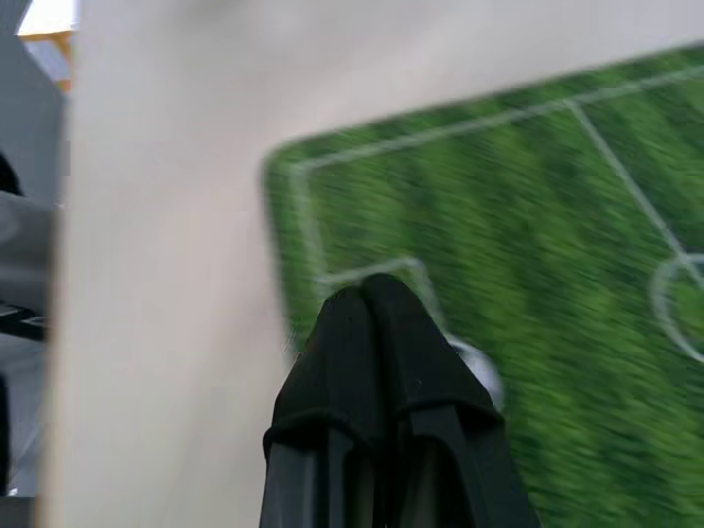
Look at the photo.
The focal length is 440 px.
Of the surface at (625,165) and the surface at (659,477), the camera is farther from the surface at (625,165).
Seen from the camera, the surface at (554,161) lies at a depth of 156 mm.
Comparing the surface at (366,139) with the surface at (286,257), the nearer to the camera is the surface at (286,257).
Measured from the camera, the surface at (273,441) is 62 mm away.
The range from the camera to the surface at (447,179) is 154 mm.
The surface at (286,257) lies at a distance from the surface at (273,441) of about 87 mm.
